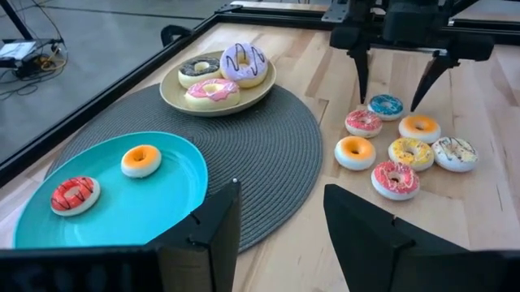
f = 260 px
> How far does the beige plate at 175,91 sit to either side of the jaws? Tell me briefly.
I'd say 162mm left.
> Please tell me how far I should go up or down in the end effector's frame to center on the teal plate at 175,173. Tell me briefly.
Shift 87mm down.
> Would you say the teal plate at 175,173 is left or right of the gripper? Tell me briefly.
Confirmed: left.
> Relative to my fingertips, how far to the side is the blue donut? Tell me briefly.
About 166mm right.
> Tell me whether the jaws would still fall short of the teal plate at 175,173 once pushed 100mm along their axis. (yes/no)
yes
